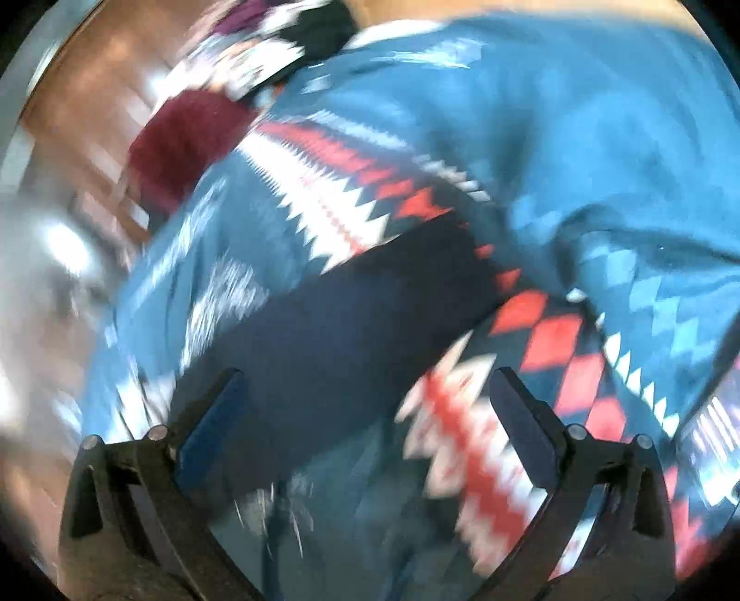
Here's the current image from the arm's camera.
Operator: How far off is pixel (x=342, y=112) from whoever took this picture?
Options: 0.226 m | 0.371 m
Robot: 0.371 m
Operator: Can you tell me whether pixel (x=228, y=317) or pixel (x=512, y=193) is closer to the camera?
Options: pixel (x=228, y=317) | pixel (x=512, y=193)
Robot: pixel (x=512, y=193)
Operator: Is pixel (x=523, y=163) or pixel (x=467, y=172) the nearer one?
Options: pixel (x=523, y=163) | pixel (x=467, y=172)
Robot: pixel (x=523, y=163)
Operator: Taking depth into account, what's the distance between pixel (x=228, y=317) and pixel (x=188, y=442)?
Options: 1.311 m | 0.597 m | 0.124 m | 0.272 m
Robot: 0.272 m
Operator: How far off is pixel (x=188, y=442) from whoever took this picture?
Options: 0.058 m | 0.031 m | 0.017 m | 0.009 m
Robot: 0.058 m
Operator: I need the actual distance from pixel (x=331, y=233) to pixel (x=342, y=112), not the on-screen one.
Options: 0.119 m | 0.445 m | 0.061 m | 0.230 m
Robot: 0.230 m
